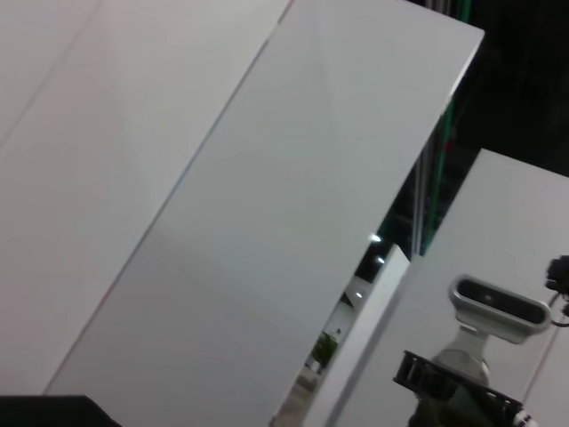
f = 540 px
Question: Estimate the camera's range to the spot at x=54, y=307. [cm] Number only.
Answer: 88.5

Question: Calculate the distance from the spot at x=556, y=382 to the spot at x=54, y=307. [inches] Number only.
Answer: 44.4

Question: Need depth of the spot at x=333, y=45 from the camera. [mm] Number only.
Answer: 1117

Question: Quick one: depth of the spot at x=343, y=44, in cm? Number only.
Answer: 111.7

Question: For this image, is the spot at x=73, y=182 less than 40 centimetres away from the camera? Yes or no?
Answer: no

